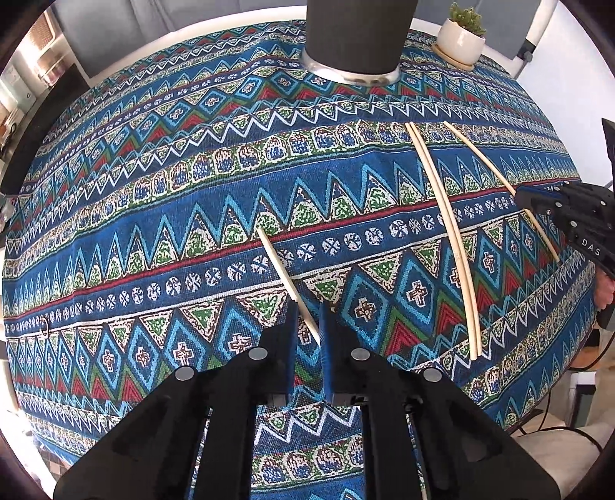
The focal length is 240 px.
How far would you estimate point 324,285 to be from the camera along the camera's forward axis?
13.4cm

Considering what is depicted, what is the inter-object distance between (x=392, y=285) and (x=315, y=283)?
4.7 centimetres

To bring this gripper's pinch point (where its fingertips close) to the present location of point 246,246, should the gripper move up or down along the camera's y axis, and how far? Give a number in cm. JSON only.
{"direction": "up", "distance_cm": 3.7}

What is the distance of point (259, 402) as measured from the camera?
63mm

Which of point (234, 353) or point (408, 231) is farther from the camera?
point (408, 231)

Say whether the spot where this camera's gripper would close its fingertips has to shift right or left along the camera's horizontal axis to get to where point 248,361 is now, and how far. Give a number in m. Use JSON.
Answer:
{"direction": "left", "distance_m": 0.020}

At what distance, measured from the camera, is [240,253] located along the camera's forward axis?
13.9cm

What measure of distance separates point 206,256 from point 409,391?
5.05 inches

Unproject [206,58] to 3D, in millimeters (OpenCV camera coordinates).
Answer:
(-130, -250, 212)

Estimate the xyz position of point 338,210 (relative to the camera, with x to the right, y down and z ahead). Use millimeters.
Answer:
(20, -25, 148)

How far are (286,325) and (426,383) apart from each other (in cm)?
6.2

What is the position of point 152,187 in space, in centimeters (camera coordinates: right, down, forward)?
(-11.9, -4.8, 15.0)

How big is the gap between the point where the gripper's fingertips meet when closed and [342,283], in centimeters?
2.7

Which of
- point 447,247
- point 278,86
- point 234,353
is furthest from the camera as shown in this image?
point 278,86

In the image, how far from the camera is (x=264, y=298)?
130 mm

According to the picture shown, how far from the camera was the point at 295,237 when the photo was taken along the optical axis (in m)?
0.14

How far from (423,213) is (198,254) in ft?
0.50

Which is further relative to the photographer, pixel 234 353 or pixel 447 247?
pixel 447 247

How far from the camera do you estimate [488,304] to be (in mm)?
131

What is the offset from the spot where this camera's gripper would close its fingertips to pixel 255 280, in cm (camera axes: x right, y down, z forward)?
(-2.9, -1.7, 0.3)

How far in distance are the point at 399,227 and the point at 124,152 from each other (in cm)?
24.9

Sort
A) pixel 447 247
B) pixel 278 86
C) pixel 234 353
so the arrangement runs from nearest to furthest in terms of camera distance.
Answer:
1. pixel 234 353
2. pixel 447 247
3. pixel 278 86

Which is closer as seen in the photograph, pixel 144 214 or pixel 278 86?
pixel 144 214

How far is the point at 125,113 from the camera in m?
0.18

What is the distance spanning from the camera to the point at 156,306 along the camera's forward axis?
0.13m

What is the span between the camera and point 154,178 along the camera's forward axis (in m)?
0.15

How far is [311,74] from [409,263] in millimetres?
207
